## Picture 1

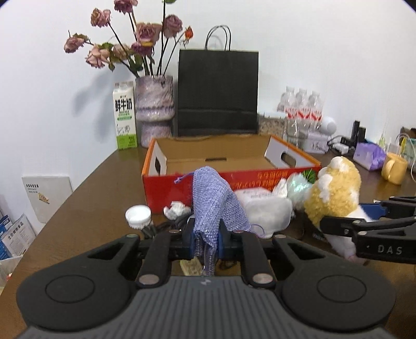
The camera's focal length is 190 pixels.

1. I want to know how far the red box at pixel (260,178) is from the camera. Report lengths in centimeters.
31 centimetres
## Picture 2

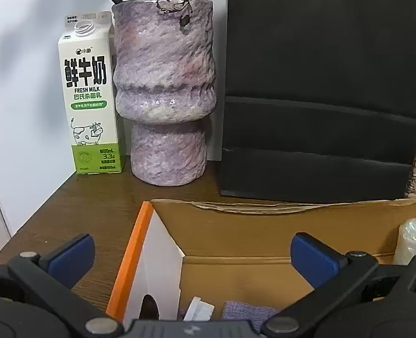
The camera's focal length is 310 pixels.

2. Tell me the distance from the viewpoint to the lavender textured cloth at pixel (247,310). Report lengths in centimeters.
22 centimetres
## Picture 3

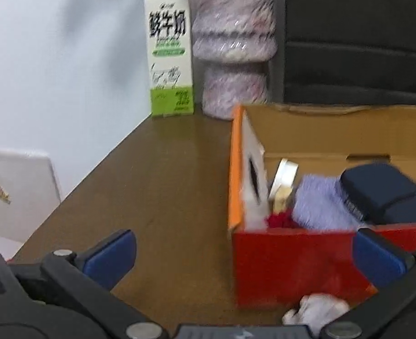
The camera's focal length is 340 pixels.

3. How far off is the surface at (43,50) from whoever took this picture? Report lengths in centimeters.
69 centimetres
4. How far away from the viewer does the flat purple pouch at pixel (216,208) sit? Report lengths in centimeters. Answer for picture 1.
14 centimetres
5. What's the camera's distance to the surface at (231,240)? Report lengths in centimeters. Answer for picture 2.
28 centimetres
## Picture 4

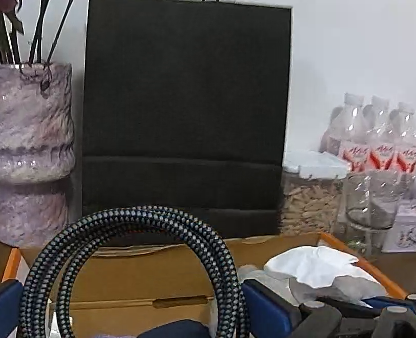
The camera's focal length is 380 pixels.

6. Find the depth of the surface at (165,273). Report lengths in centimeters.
37 centimetres
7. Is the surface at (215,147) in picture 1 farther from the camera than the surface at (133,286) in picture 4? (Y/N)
Y
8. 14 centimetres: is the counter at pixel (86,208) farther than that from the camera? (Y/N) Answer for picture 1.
Y
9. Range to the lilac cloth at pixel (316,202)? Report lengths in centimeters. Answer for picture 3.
29 centimetres
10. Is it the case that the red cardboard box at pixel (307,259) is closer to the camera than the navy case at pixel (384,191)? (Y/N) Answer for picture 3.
Y
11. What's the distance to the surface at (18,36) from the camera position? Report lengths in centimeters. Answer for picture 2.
46 centimetres
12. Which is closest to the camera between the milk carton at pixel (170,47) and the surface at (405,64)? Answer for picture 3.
the surface at (405,64)
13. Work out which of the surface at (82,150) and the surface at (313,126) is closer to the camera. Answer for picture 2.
the surface at (313,126)
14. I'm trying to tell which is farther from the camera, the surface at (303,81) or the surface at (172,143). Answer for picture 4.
the surface at (303,81)
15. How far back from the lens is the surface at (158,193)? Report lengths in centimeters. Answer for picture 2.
41 centimetres
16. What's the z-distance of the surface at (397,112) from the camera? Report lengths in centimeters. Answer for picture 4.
63 centimetres
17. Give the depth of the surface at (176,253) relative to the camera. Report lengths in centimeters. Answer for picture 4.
37 centimetres
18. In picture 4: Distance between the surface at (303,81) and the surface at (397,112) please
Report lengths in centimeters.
19 centimetres
